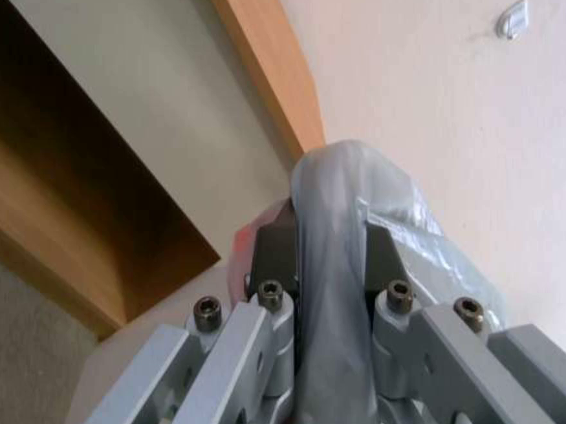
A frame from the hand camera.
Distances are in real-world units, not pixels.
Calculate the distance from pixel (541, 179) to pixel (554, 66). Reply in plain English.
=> The estimated distance from pixel (554, 66) to pixel (541, 179) is 0.239 m.
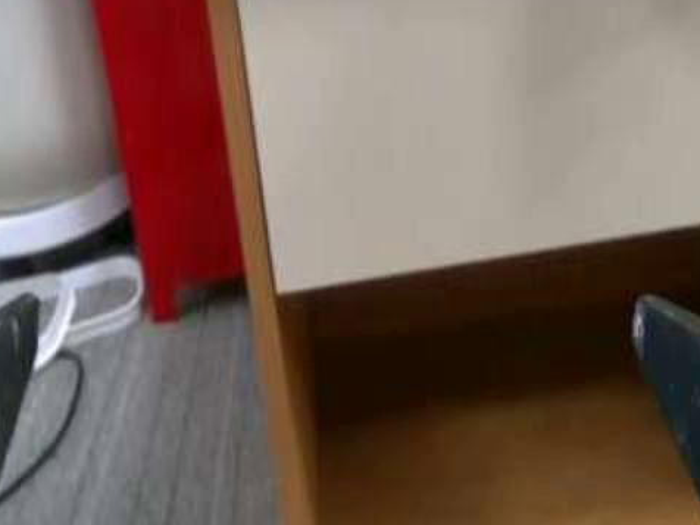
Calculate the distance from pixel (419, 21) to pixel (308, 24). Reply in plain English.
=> The estimated distance from pixel (308, 24) to pixel (419, 21) is 0.046 m.
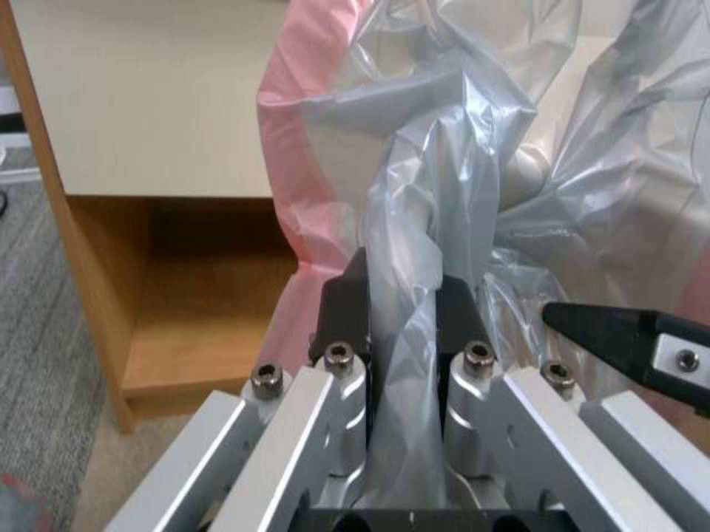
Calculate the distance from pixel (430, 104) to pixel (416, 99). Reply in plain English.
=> The estimated distance from pixel (416, 99) to pixel (430, 104) is 0.004 m.
